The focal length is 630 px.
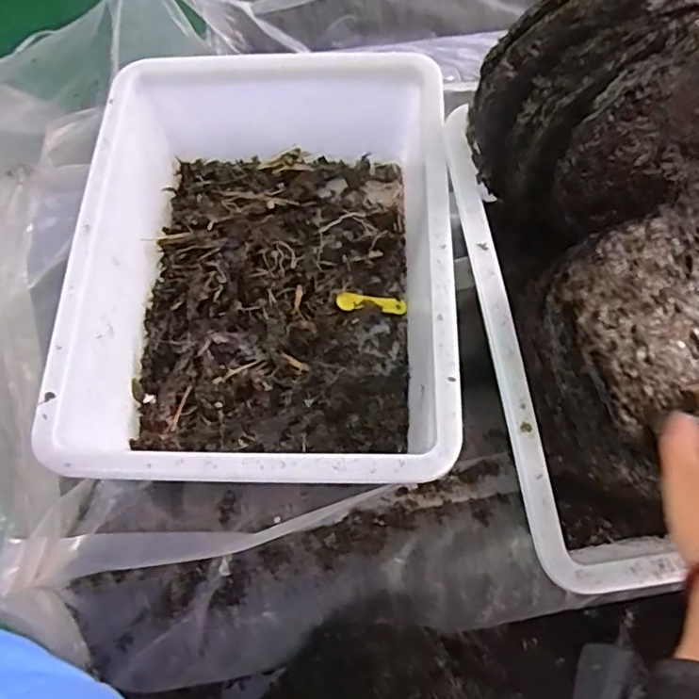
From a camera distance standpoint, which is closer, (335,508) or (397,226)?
(335,508)

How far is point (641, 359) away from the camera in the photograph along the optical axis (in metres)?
0.392

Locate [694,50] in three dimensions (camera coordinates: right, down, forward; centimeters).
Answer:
(20.6, -17.9, 37.8)

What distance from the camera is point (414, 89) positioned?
54.0cm

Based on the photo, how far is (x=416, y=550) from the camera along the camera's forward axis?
0.495 meters

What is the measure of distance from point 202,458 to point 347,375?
0.519 ft

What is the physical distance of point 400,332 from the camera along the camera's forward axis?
54.6 centimetres

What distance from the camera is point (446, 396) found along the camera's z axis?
41.3 cm

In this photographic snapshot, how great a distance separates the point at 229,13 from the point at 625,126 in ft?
1.567

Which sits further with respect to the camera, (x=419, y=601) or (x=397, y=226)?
(x=397, y=226)

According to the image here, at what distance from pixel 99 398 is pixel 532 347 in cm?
31.8

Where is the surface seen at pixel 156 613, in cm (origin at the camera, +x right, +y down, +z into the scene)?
(-14.7, 20.2, 48.2)

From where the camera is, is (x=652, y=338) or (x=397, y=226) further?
(x=397, y=226)

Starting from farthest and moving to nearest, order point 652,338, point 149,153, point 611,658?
point 149,153 > point 652,338 > point 611,658

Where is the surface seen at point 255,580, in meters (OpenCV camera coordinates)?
(-0.072, 0.178, 0.486)

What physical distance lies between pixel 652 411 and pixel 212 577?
1.103 feet

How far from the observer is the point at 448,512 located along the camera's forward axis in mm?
496

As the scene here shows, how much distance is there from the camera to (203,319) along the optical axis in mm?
526

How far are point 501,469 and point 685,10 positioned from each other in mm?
341

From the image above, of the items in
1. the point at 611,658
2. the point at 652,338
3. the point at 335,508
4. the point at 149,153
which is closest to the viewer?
the point at 611,658

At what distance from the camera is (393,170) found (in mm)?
607

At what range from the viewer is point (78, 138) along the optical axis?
0.759 meters

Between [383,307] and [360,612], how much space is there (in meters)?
0.249
